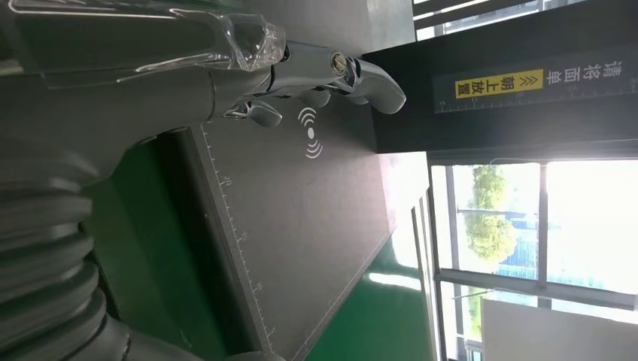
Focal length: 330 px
Q1. What's the camera's distance to the spot at (148, 254)?
A1. 0.240 meters

